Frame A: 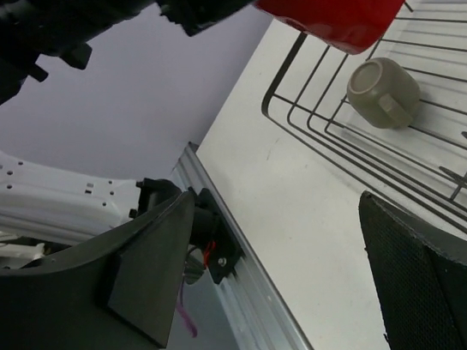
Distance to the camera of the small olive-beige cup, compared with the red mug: farther.
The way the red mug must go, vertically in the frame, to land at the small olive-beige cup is down.
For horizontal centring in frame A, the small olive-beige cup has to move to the left.
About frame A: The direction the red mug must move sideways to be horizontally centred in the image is left.
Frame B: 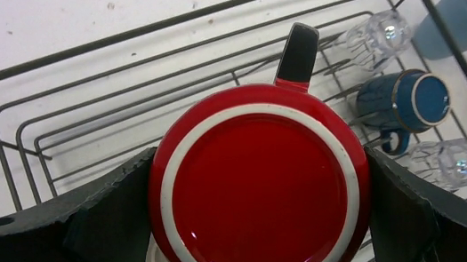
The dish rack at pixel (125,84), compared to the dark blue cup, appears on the left side in the image.
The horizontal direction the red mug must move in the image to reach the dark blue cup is right.
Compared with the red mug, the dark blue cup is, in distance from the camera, farther.
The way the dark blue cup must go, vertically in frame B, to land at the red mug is down.
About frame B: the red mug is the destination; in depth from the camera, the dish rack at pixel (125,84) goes closer
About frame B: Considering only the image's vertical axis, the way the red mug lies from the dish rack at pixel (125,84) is down.
